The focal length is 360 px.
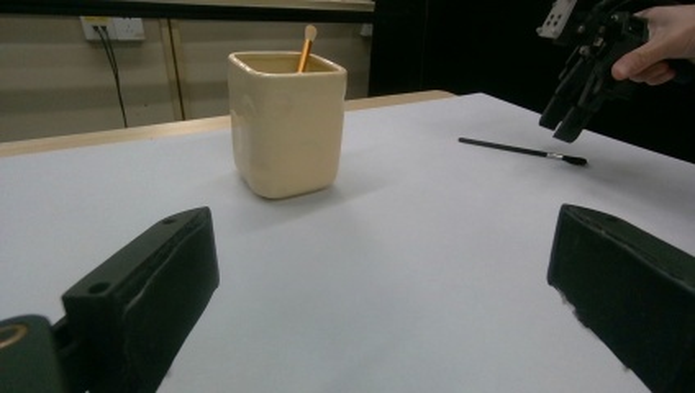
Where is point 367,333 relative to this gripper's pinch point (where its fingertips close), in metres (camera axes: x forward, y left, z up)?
(0.092, -0.002, -0.072)

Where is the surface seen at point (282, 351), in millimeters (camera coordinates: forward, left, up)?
(190, 35, -83)

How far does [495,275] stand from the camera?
0.258m

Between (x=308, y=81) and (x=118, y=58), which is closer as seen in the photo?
(x=308, y=81)

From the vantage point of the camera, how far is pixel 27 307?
19.8 cm

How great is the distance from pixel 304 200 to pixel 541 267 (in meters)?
0.200

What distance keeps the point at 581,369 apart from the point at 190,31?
1.495 meters

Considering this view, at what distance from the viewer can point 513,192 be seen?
0.370m

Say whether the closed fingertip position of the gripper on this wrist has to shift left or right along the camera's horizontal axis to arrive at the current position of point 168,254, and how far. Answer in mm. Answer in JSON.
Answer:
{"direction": "left", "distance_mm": 45}

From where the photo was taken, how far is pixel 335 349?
0.637ft

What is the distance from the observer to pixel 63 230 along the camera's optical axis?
255mm

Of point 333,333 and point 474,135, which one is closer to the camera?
point 333,333

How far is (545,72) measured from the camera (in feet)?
3.442

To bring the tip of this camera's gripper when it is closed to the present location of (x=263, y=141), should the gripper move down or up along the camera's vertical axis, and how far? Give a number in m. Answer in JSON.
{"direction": "up", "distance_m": 0.050}

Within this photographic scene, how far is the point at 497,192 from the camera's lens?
0.367 metres

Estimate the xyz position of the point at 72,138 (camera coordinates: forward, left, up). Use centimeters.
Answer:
(42.1, 32.9, 7.0)

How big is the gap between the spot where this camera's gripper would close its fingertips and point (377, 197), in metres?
0.223

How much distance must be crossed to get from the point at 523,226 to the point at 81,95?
1.393 meters

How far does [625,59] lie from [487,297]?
0.299 meters

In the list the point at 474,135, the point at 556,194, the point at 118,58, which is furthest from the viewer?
the point at 118,58

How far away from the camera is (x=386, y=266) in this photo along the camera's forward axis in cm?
25.6

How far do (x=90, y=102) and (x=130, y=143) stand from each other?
1.062m

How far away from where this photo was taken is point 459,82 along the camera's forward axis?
1.366 metres

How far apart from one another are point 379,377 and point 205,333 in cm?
9.7

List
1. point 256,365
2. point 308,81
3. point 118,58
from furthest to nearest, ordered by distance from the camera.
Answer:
point 118,58, point 308,81, point 256,365

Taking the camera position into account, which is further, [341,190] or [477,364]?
[341,190]

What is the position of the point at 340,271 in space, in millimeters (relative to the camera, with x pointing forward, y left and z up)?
(247, 6, -52)
